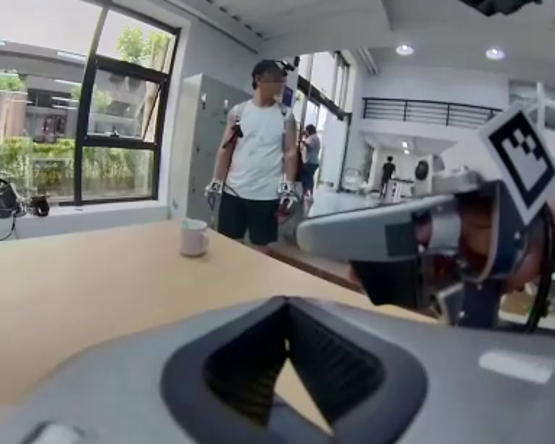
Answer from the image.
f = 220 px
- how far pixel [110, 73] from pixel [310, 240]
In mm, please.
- 2761 millimeters
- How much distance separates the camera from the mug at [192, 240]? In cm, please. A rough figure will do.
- 61 centimeters
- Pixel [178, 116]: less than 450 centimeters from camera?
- Yes
